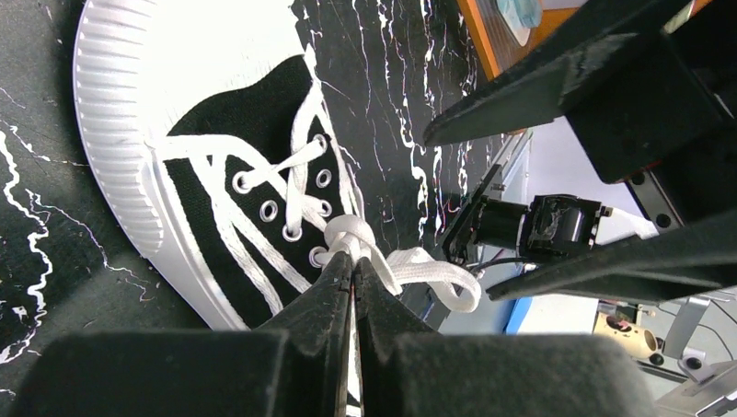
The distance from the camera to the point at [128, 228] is 15 centimetres.
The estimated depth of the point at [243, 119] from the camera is 15 centimetres.
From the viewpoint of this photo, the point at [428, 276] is 15 centimetres away.
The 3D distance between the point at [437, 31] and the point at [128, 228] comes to 31 centimetres.
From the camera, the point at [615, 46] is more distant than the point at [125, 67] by 2 centimetres.
